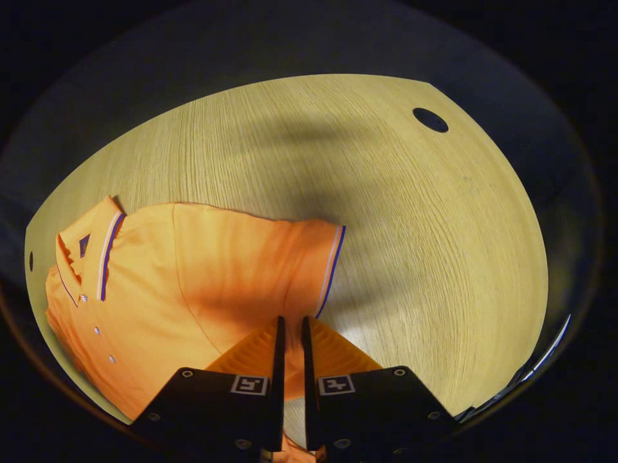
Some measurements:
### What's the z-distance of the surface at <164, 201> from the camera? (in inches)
I'd say 6.0in.

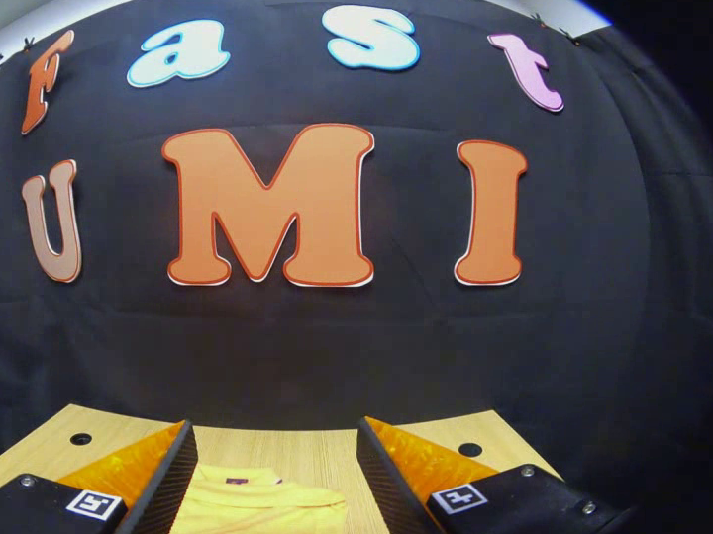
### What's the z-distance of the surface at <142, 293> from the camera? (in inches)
I'd say 18.8in.

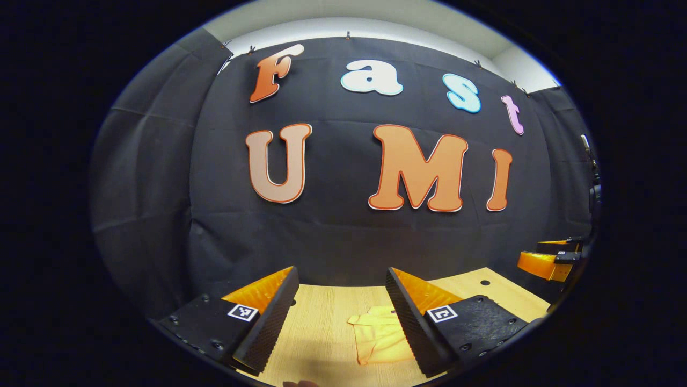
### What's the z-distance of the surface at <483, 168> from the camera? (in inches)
I'd say 20.0in.

